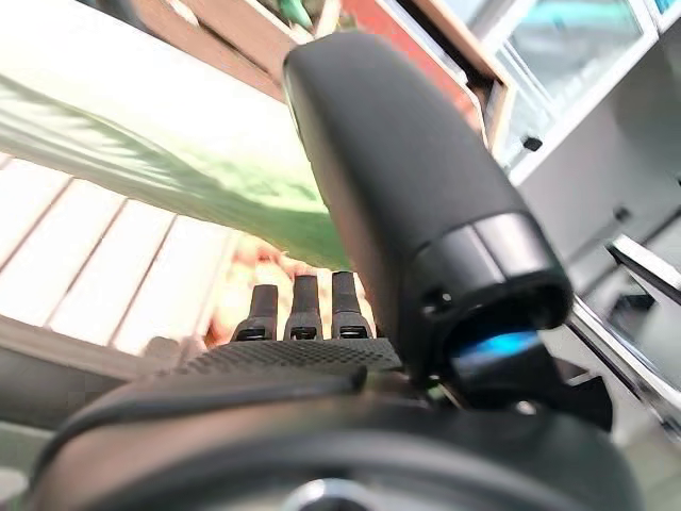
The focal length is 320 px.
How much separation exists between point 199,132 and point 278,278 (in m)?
0.43

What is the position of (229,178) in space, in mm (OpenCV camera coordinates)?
(-45, -30, 136)

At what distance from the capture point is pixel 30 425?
0.55m

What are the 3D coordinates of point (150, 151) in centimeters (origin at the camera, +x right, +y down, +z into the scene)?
(-7.4, -3.9, 12.9)

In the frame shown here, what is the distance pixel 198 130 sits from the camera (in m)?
0.13

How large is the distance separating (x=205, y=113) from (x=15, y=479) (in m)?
0.77

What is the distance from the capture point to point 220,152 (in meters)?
0.13

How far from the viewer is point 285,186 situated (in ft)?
0.47

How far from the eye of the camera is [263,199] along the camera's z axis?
0.464ft

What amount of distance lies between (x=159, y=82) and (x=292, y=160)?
5.9cm

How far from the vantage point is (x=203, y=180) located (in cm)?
13.4

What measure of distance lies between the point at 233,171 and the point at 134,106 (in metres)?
0.04

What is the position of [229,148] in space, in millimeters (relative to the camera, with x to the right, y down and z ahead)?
(-44, -42, 133)

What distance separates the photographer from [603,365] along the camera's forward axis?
1206mm

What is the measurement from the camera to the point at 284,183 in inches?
5.56

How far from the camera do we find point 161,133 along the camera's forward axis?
0.414 ft

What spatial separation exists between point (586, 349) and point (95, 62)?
1629 millimetres

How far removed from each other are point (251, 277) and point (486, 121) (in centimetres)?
66.4
